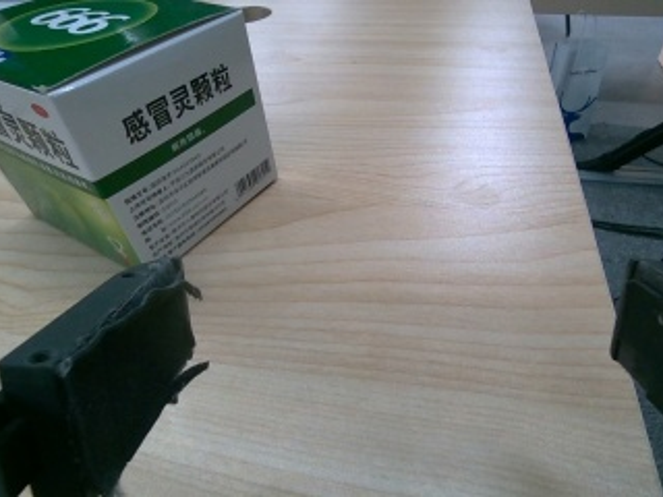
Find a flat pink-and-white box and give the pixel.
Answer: Not in frame.
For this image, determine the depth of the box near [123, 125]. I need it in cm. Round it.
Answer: 14
